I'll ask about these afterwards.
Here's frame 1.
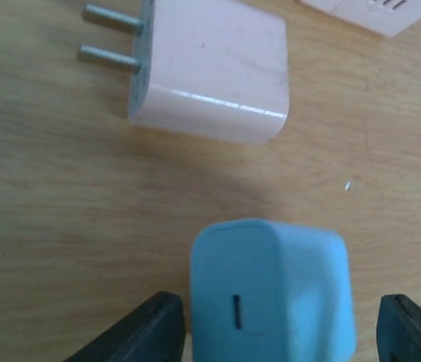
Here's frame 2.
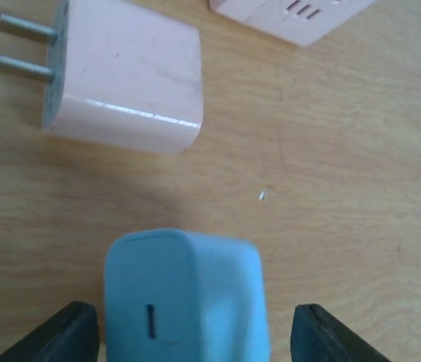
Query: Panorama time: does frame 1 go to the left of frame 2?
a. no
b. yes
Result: b. yes
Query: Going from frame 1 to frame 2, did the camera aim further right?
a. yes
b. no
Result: a. yes
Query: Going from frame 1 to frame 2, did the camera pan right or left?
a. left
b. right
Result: b. right
